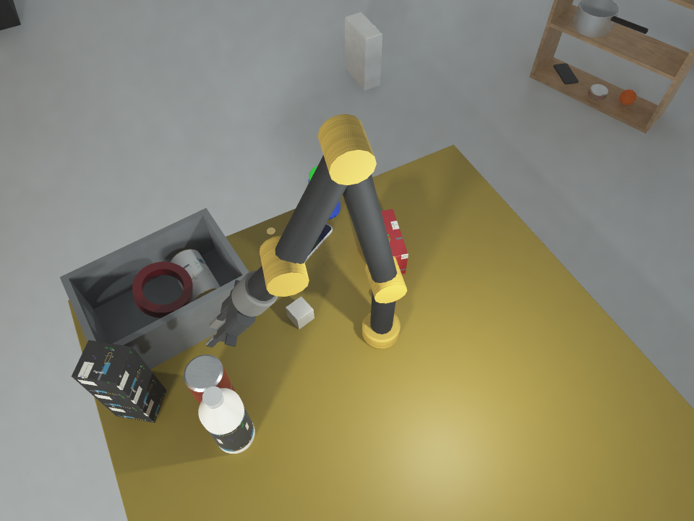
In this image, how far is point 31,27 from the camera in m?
2.954

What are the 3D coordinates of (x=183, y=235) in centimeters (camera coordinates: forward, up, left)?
(110.0, 5.1, 33.3)

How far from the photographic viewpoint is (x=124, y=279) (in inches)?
43.01

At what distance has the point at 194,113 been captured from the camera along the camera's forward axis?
2551mm

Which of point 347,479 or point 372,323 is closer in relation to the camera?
point 347,479

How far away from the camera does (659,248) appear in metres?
2.094

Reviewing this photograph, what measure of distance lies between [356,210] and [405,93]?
6.797 feet

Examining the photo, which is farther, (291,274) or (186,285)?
(186,285)

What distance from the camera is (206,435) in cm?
95.9

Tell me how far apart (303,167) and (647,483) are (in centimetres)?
178.3

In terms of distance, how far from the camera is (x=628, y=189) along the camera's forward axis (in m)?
2.265

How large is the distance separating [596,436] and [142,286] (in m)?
0.869

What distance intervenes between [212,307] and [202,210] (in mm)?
214

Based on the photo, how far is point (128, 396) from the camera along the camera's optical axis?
860 millimetres

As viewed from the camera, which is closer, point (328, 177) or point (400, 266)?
point (328, 177)

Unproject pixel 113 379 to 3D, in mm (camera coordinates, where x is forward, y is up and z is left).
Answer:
(818, -181, 354)

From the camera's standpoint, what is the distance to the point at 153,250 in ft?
3.546
